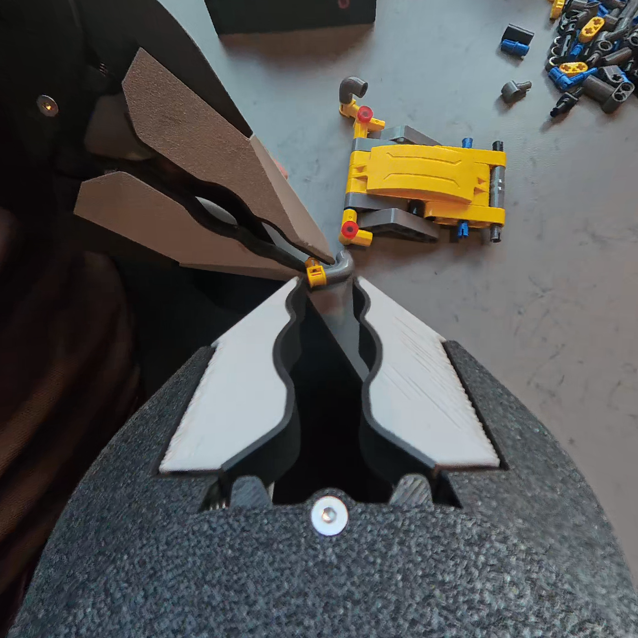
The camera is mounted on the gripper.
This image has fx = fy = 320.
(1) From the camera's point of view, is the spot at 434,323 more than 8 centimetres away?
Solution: yep
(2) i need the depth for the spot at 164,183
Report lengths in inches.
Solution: The spot at 164,183 sits about 5.1 inches away.
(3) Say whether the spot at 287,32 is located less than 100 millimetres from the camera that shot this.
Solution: nope
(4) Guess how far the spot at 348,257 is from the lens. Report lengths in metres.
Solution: Estimated at 0.153 metres.
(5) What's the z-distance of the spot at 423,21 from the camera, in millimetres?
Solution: Depth: 198 millimetres.
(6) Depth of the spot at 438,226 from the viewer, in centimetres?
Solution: Maybe 15.7 centimetres.
